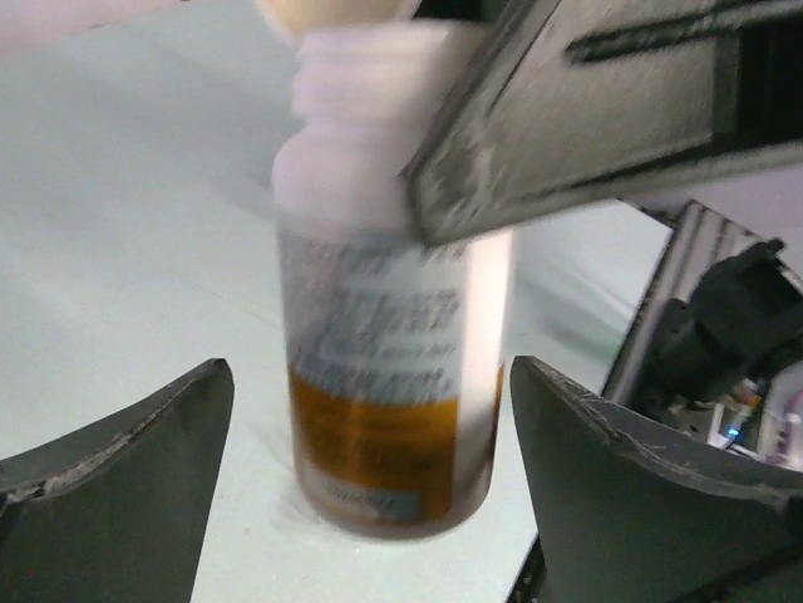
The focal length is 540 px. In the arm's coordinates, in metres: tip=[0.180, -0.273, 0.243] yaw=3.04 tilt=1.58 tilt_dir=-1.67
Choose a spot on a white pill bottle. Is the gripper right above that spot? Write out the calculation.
White pill bottle: at (393, 304)
Spot straight below the gripper: (370, 371)
Error right in the picture ≈ -0.007 m, ignoring height (the point only appears right of the landing spot because of the viewpoint)
Error up in the picture ≈ -0.022 m, ignoring height (the point only appears above the landing spot because of the viewpoint)
Picture right, in the arm's axes = (cos(yaw), sin(yaw)) = (cos(3.04), sin(3.04)) = (-0.995, 0.101)
Picture up, in the arm's axes = (-sin(yaw), cos(yaw)) = (-0.101, -0.995)
Move = error right · picture right + error up · picture up = -0.007 · (-0.995, 0.101) + (-0.022) · (-0.101, -0.995) = (0.009, 0.021) m
Goal = tip + move = (0.180, -0.273) + (0.009, 0.021) = (0.189, -0.252) m
Distance to move = √(0.009² + 0.021²) = 0.023 m
Lined up (within 0.02 m)? 0.023 ≥ 0.02, so no
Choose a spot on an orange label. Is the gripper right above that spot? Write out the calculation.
Orange label: at (378, 446)
Spot straight below the gripper: (370, 371)
Error right in the picture ≈ -0.004 m
Error up in the picture ≈ -0.037 m
Picture right, in the arm's axes = (cos(yaw), sin(yaw)) = (cos(3.04), sin(3.04)) = (-0.995, 0.101)
Picture up, in the arm's axes = (-sin(yaw), cos(yaw)) = (-0.101, -0.995)
Move = error right · picture right + error up · picture up = -0.004 · (-0.995, 0.101) + (-0.037) · (-0.101, -0.995) = (0.008, 0.036) m
Goal = tip + move = (0.180, -0.273) + (0.008, 0.036) = (0.188, -0.237) m
Distance to move = √(0.008² + 0.036²) = 0.037 m
Lined up (within 0.02 m)? 0.037 ≥ 0.02, so no
